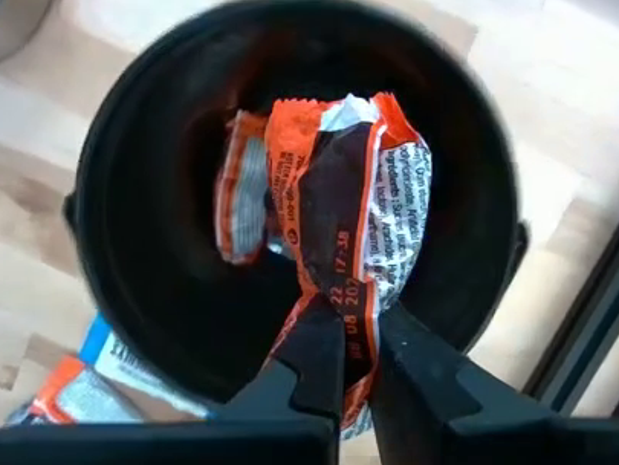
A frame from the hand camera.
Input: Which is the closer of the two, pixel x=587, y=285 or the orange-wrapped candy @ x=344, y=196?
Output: Going with the orange-wrapped candy @ x=344, y=196.
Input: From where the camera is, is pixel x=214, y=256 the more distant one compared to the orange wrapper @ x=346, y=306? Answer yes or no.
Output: yes
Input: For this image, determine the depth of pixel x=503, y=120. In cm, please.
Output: Maybe 26.4 centimetres.
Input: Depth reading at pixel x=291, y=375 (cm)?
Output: About 7.0 centimetres.
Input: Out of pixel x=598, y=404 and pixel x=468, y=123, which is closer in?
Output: Pixel x=468, y=123 sits closer.
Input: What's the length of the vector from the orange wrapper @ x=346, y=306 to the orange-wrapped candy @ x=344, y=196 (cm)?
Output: It comes to 2.0 centimetres.
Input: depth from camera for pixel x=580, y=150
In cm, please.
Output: About 26.4 centimetres.
